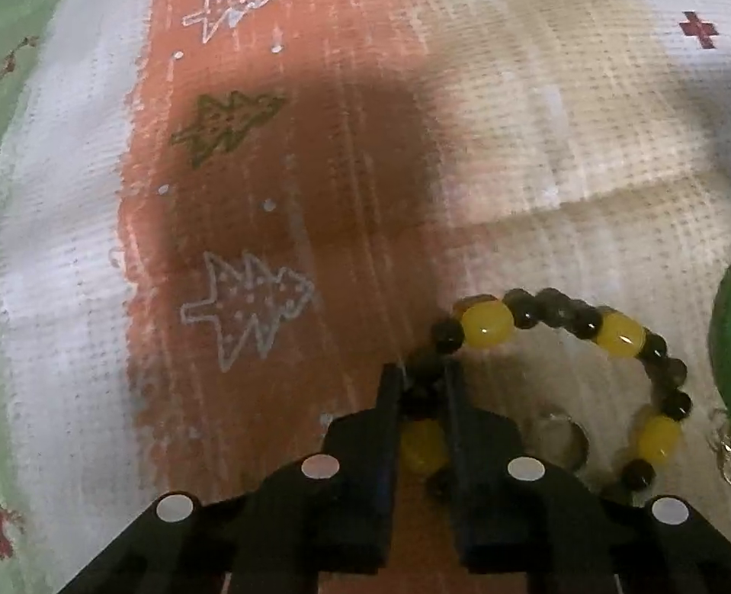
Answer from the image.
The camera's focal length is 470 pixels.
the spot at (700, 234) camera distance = 12 cm
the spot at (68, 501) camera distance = 13 cm
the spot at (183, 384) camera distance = 13 cm
